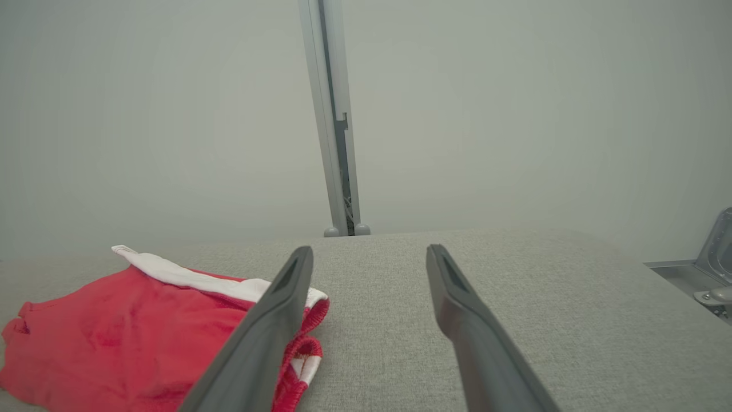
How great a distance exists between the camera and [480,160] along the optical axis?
621mm

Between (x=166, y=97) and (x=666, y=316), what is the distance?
81.7cm

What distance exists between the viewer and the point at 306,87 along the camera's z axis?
1.844ft

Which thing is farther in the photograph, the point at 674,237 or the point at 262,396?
the point at 674,237

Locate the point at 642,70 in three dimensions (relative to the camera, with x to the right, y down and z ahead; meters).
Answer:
(0.554, -0.316, 0.530)

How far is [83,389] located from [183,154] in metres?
0.563

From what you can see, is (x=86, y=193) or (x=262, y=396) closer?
(x=262, y=396)

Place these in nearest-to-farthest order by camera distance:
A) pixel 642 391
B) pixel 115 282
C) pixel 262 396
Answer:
pixel 262 396 < pixel 642 391 < pixel 115 282

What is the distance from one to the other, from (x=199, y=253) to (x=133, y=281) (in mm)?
87

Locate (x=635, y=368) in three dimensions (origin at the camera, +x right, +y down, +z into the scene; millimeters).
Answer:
(185, 96, 183)

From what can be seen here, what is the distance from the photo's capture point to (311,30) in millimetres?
521

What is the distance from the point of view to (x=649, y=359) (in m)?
0.189

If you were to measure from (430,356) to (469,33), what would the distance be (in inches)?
22.56

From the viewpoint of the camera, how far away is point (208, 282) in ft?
0.824

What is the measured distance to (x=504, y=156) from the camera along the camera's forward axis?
61.6cm

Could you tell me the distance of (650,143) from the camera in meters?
0.592

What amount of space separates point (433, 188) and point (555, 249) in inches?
13.82

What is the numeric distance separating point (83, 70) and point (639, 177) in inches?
48.00

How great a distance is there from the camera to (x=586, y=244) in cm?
34.1

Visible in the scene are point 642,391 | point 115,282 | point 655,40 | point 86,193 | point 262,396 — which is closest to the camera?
point 262,396

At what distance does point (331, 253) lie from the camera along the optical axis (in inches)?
13.70

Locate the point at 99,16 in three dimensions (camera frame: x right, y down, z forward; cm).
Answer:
(-49.9, -39.8, 49.5)

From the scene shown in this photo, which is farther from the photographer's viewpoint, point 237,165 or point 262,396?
point 237,165
